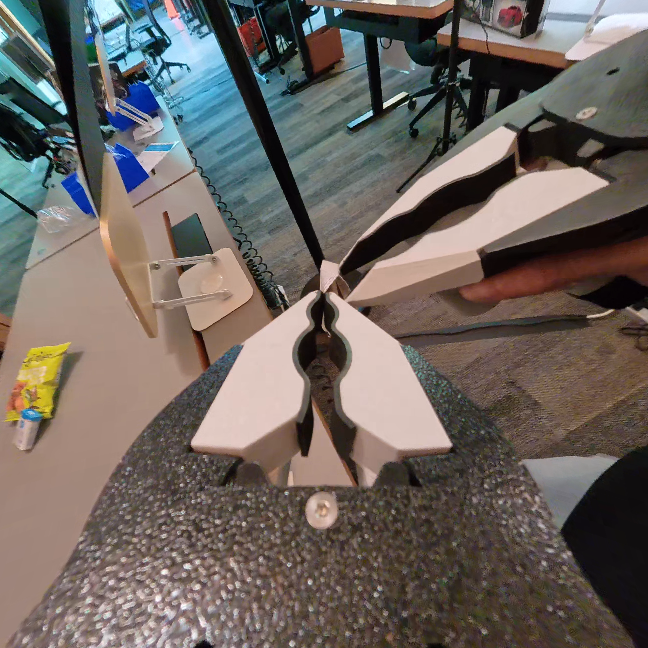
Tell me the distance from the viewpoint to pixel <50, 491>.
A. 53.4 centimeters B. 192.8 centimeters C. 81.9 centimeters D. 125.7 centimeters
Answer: A
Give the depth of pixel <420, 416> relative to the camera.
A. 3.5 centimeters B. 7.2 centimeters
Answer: B
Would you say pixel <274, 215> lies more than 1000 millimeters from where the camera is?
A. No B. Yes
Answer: B
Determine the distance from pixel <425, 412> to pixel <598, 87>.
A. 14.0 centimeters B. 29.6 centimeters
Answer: A
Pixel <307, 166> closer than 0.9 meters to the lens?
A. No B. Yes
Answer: A
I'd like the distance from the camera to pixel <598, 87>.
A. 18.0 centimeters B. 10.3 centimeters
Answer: B
